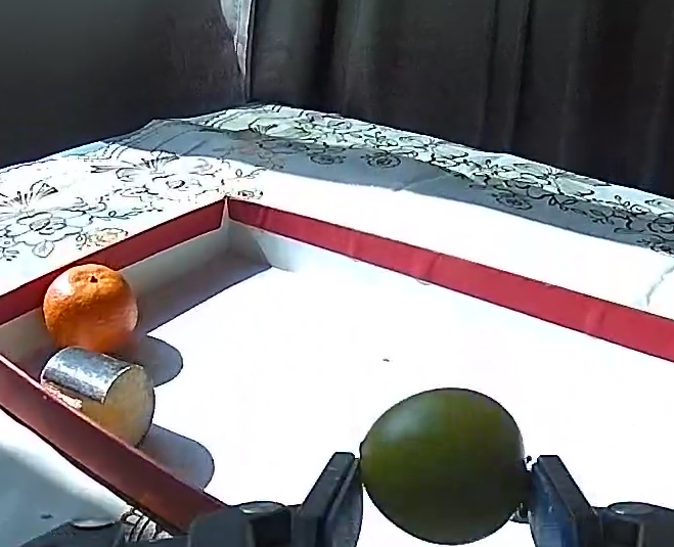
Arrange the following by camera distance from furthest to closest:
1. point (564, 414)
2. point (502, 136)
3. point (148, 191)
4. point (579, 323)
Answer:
point (502, 136)
point (148, 191)
point (579, 323)
point (564, 414)

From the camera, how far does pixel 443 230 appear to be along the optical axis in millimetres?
484

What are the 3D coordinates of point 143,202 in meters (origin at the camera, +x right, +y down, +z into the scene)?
(-0.137, -0.049, 0.526)

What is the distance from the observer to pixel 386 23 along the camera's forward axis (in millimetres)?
809

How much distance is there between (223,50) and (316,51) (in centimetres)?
10.4

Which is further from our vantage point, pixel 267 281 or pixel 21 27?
pixel 21 27

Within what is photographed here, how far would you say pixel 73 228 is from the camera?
0.480m

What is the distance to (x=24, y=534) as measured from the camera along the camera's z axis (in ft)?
0.797

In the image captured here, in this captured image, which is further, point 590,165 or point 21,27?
point 590,165

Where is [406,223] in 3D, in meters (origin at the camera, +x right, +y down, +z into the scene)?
(0.045, -0.033, 0.497)

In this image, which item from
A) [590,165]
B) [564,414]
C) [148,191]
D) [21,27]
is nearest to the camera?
[564,414]

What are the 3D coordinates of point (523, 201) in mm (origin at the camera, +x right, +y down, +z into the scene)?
(134, -52, 544)

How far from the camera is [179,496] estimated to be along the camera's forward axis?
0.233 metres

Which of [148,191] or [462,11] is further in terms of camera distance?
[462,11]

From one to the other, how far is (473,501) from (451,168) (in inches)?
20.10

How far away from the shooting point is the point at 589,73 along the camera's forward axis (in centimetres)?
97.1

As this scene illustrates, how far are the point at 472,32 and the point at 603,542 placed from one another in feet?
2.846

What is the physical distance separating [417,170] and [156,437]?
355mm

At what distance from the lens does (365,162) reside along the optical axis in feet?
1.993

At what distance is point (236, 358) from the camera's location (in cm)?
34.7

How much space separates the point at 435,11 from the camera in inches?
33.51

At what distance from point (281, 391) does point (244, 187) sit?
26.3cm

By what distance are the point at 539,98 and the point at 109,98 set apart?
552 mm
